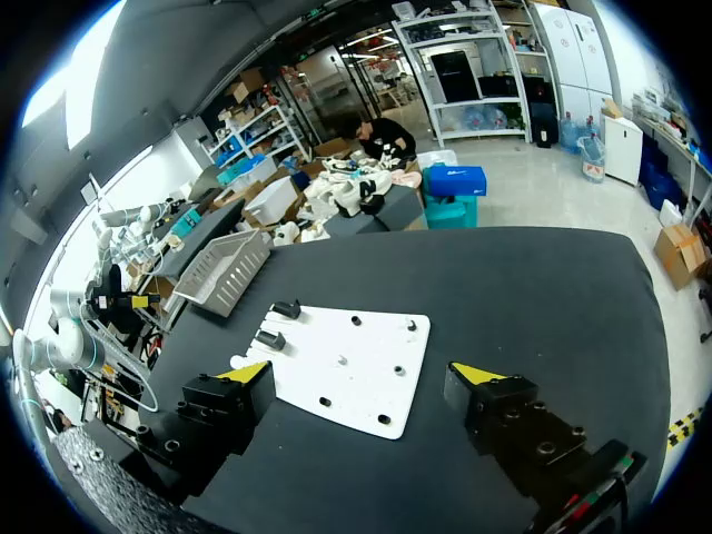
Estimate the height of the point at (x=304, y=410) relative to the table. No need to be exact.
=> 0 mm.
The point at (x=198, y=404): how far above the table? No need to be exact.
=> 222 mm.
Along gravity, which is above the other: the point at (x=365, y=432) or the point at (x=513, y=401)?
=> The point at (x=513, y=401).
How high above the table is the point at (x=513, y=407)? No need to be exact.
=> 181 mm.
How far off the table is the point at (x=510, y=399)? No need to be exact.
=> 184 mm.
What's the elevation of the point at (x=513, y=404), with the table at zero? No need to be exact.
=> 181 mm.
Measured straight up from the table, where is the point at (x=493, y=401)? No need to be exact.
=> 187 mm.
